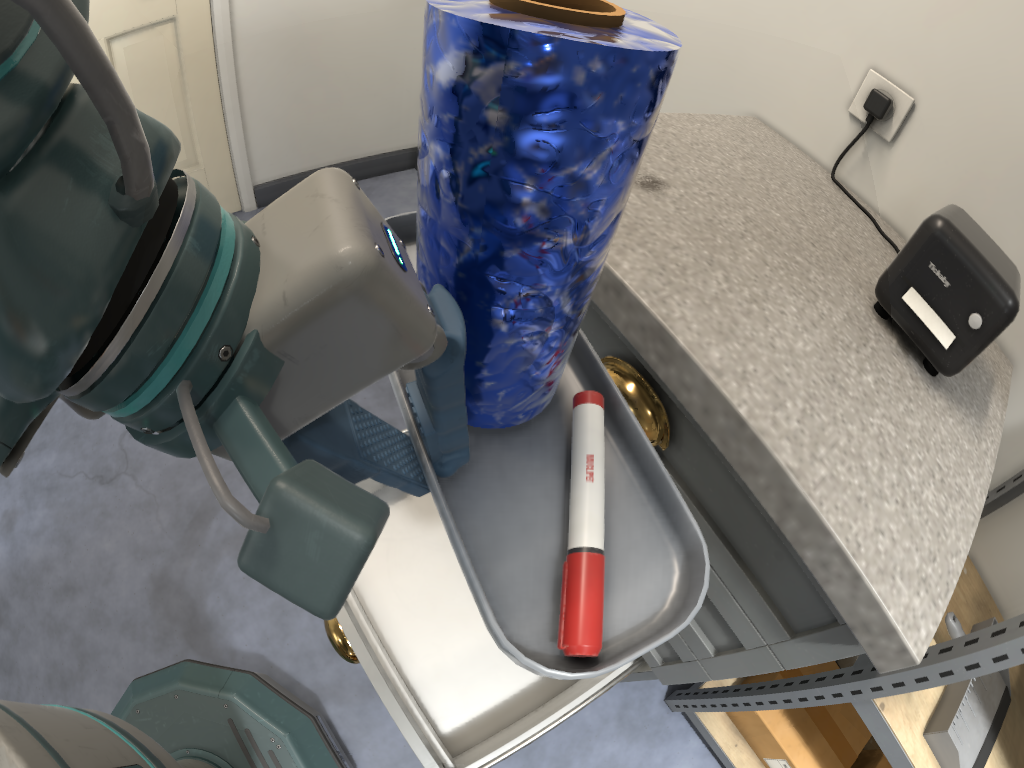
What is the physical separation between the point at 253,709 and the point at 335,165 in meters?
1.791

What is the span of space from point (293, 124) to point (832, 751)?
2396mm

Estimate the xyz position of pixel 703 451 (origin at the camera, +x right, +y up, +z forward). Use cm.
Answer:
(15.9, -5.6, 38.1)

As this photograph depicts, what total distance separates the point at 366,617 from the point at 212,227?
2.623 ft

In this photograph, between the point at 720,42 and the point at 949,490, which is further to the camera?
the point at 720,42

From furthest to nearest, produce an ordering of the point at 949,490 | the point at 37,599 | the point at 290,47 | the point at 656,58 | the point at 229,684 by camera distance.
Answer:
the point at 290,47, the point at 37,599, the point at 229,684, the point at 949,490, the point at 656,58

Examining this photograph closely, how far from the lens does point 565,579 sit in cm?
20.4

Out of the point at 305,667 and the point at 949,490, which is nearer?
the point at 949,490

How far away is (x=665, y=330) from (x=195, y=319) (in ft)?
0.951

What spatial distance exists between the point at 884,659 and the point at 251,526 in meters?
0.369

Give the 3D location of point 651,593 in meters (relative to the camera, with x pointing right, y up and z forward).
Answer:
(0.069, -0.103, 0.217)

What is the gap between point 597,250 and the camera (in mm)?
167

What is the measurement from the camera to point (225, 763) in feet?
1.770

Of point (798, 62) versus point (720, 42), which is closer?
point (798, 62)

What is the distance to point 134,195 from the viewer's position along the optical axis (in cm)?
6.4

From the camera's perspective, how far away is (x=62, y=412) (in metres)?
1.008

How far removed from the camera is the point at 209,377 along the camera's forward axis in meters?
0.095

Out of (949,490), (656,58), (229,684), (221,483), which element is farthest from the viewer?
(229,684)

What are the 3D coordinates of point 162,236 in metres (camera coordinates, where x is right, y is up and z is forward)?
(-0.072, 0.030, 0.079)

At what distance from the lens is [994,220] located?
1.345 feet

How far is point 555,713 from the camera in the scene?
61.6 cm

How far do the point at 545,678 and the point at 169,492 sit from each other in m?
0.973

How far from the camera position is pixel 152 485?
977mm
